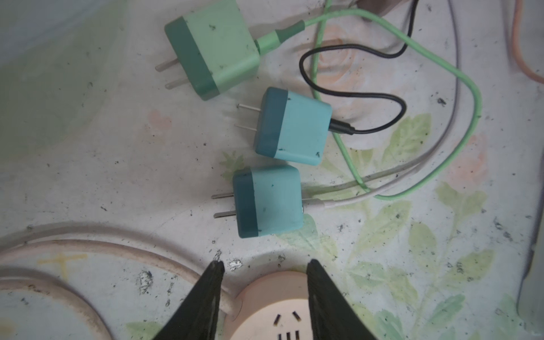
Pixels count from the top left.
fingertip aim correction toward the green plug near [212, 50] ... Left: 3 cm / up: 9 cm.
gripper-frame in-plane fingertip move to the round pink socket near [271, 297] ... Right: 0 cm / down: 5 cm.
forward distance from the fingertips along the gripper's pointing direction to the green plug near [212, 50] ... 7 cm.
